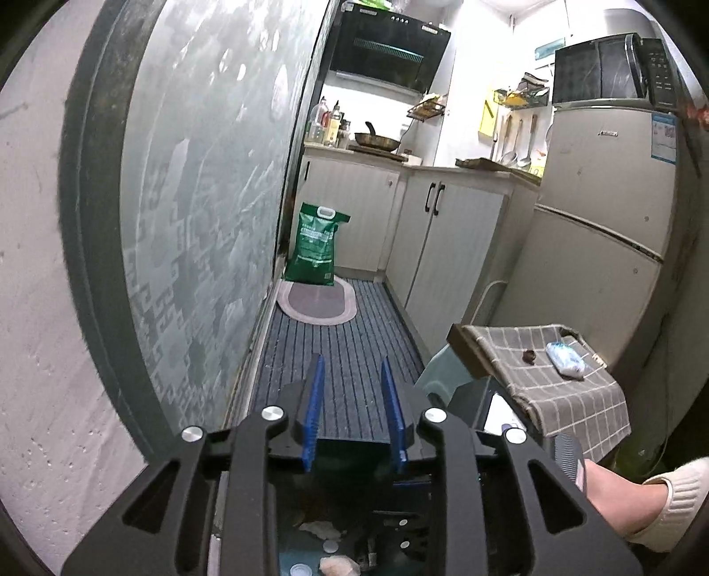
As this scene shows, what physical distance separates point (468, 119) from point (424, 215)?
0.76 meters

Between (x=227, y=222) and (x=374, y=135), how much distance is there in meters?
1.37

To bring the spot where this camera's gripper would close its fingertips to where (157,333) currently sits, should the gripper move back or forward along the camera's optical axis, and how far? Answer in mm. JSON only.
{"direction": "forward", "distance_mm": 72}

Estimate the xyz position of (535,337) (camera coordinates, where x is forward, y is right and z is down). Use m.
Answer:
(0.366, 0.299, 0.071)

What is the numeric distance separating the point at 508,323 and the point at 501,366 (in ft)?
1.48

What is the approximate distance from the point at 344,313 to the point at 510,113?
1538 mm

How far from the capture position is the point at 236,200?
0.40m

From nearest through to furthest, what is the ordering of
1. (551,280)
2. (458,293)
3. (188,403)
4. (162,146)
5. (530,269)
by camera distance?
(162,146) → (188,403) → (551,280) → (530,269) → (458,293)

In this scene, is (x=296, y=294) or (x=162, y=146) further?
(x=296, y=294)

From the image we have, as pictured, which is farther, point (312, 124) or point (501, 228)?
point (312, 124)

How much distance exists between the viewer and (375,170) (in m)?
1.35

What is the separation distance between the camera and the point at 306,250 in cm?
138.2

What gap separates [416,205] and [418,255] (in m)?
0.28

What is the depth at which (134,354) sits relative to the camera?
154 millimetres

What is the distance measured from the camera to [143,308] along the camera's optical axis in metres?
0.17

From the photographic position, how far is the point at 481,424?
0.12 meters

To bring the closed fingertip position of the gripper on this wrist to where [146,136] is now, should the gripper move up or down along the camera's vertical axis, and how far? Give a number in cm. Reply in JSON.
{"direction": "up", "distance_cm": 14.6}

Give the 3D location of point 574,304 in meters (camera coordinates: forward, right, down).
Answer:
(0.430, 0.465, 0.022)

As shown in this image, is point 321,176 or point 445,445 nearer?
point 445,445

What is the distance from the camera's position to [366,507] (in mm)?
412

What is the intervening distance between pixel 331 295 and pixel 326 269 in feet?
0.49

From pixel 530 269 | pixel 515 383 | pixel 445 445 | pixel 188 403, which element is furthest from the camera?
pixel 530 269

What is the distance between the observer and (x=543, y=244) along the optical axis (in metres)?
0.54

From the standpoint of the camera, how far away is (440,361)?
1.229ft

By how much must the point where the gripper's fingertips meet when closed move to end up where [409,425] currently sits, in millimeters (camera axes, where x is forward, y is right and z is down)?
(-58, 17, 4)

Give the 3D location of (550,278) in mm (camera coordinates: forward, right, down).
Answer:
(509, 460, -36)

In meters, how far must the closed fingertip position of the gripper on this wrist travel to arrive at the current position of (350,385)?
0.75
